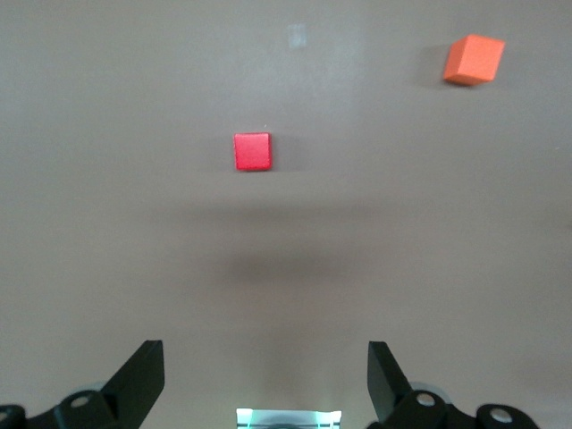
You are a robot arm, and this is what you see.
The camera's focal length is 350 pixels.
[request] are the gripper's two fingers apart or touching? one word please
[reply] apart
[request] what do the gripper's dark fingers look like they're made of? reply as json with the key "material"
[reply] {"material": "plastic"}
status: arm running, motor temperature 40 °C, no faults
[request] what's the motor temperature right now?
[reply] 40 °C
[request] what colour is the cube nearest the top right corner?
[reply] orange, slightly reddish
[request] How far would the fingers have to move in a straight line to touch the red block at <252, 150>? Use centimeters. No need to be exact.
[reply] 36 cm
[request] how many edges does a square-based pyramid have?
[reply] eight edges
